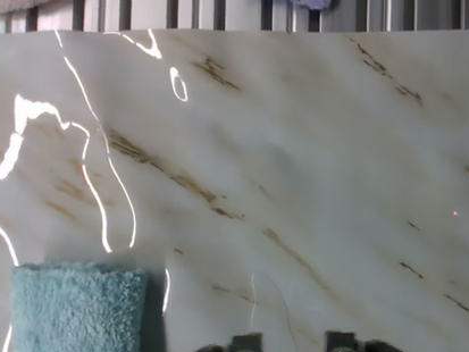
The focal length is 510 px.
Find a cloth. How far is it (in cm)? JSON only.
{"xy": [72, 334], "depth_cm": 38.0}
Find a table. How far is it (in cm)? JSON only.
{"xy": [392, 170], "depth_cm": 42.0}
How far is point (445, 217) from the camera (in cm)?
41.9
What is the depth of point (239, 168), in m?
0.42
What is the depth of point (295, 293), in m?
0.42
